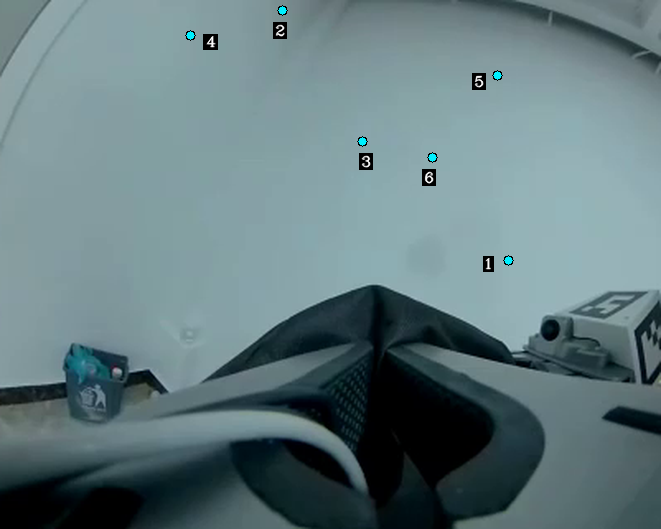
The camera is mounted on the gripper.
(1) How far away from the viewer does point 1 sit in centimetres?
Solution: The distance between the camera and point 1 comes out to 79 centimeters.
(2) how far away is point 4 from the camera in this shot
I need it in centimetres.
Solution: From where the picture was taken, point 4 is about 68 centimeters away.
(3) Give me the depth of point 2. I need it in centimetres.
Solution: The distance between the camera and point 2 comes out to 91 centimeters.
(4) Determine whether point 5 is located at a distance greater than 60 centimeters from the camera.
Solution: yes
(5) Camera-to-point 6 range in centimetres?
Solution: Measured from the camera, point 6 is 91 centimeters away.
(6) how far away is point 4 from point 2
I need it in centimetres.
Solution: distance from point 2 to point 4 is roughly 58 centimeters
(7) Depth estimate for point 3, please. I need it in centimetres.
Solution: Relative to the camera, point 3 sits at a depth of 102 centimeters.
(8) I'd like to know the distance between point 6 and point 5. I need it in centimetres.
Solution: Point 6 and point 5 sit about 61 centimeters from each other.
